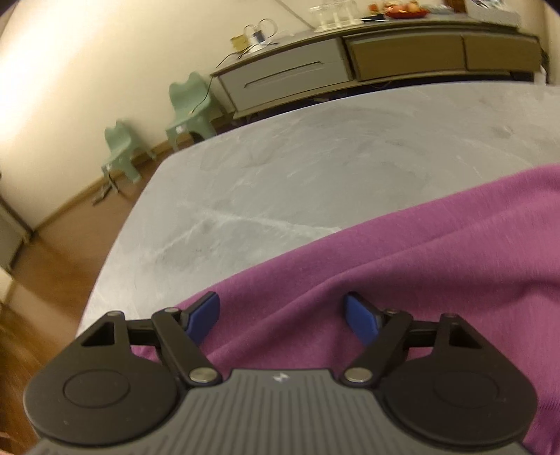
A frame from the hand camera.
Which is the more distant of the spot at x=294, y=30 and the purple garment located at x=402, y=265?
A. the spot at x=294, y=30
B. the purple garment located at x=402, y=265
A
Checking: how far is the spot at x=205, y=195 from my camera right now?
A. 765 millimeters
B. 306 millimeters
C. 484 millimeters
B
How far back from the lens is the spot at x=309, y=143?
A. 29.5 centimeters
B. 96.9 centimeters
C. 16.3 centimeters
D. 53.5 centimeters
A
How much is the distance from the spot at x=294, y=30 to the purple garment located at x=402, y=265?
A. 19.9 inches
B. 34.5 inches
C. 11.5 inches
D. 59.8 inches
D
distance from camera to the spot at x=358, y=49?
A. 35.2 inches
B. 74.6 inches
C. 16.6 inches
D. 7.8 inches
A
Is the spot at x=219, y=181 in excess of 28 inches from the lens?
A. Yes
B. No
B
